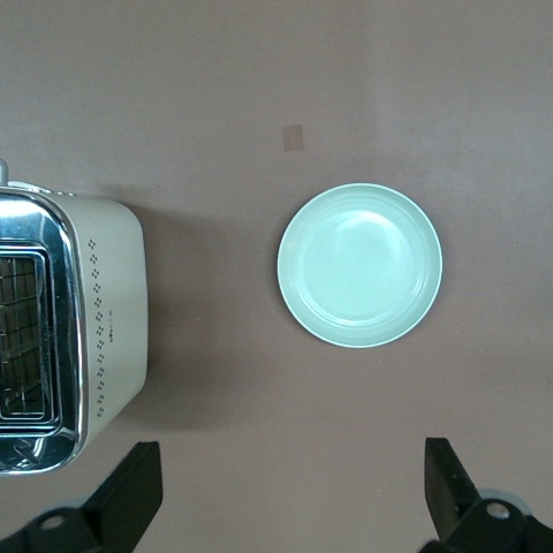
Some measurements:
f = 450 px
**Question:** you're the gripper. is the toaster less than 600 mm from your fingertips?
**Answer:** yes

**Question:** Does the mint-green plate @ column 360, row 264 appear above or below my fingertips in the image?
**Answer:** above

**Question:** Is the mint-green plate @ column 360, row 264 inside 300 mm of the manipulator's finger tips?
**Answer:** no

